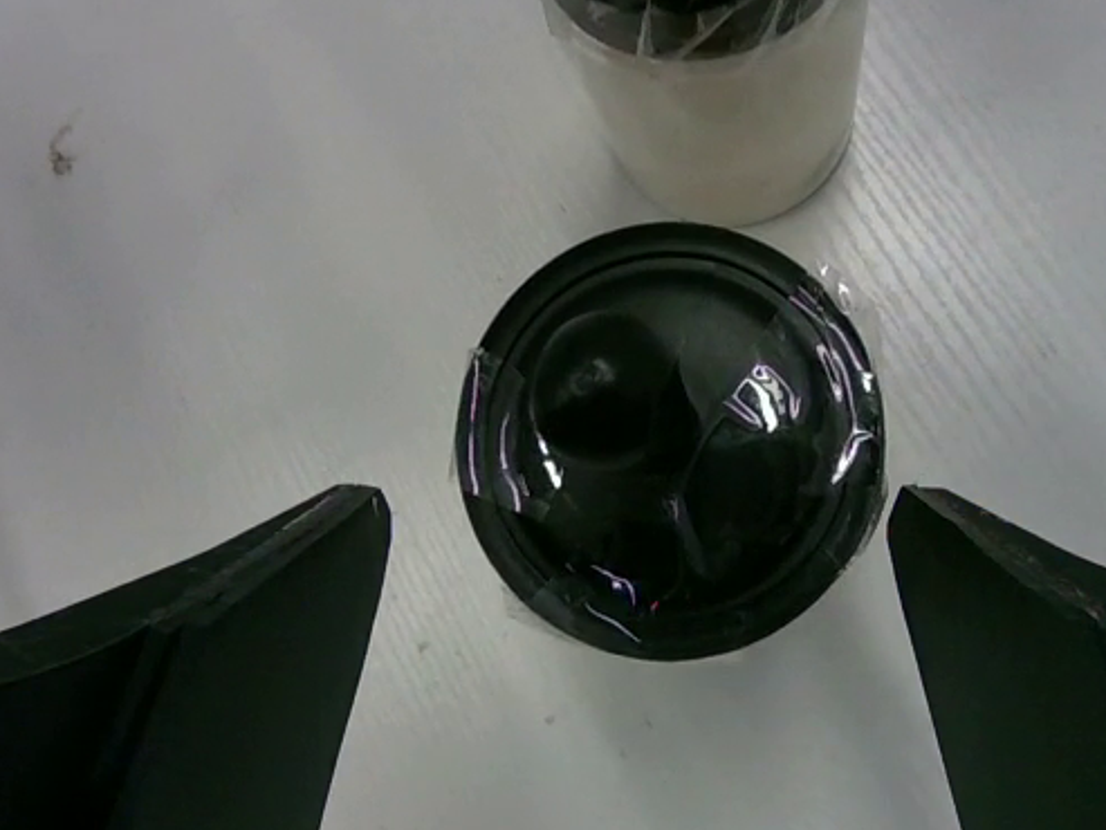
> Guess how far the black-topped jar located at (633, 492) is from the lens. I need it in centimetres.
11.8 cm.
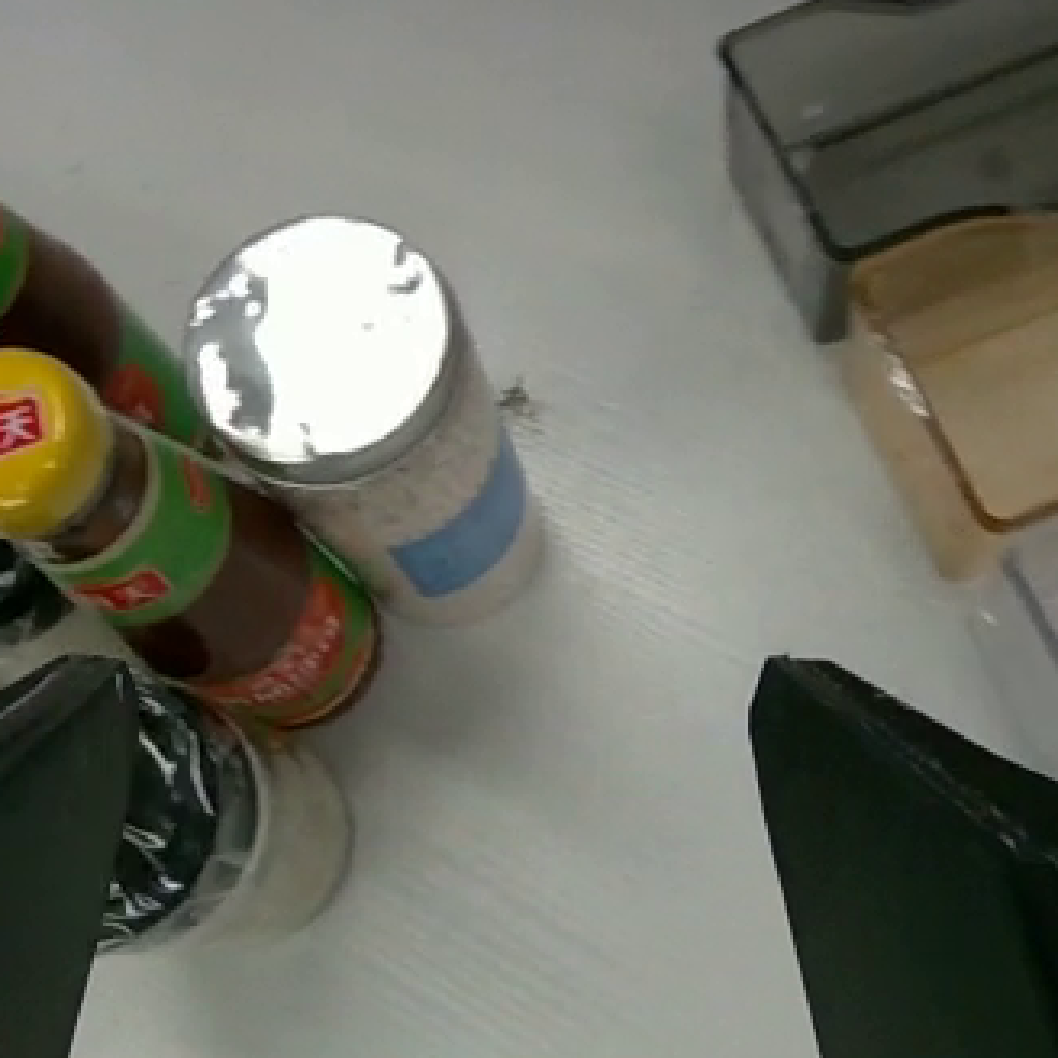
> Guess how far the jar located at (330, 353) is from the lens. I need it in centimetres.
25.9 cm.
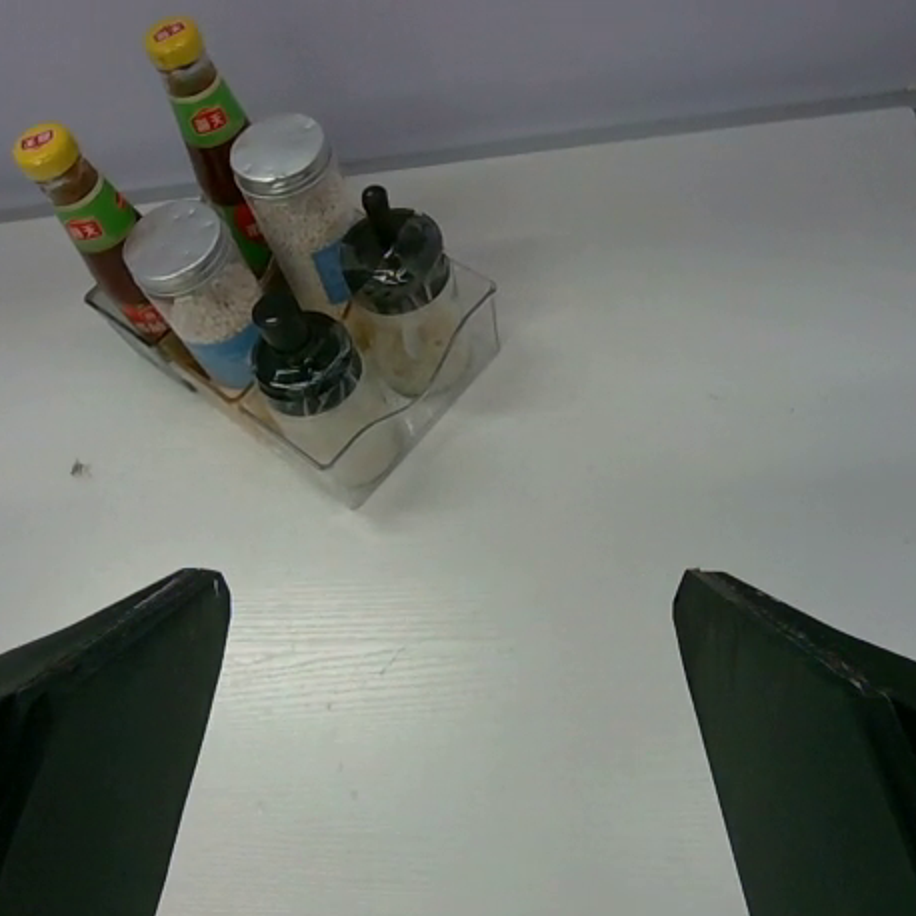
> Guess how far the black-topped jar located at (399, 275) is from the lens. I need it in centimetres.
43.8 cm.
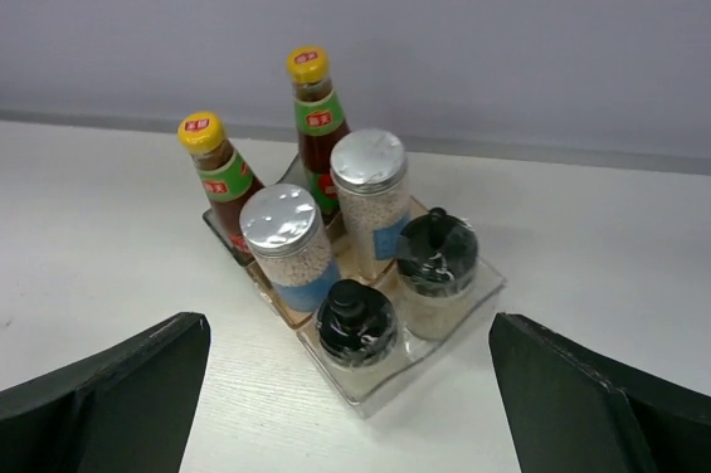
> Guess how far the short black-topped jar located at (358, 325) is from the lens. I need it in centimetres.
33.8 cm.
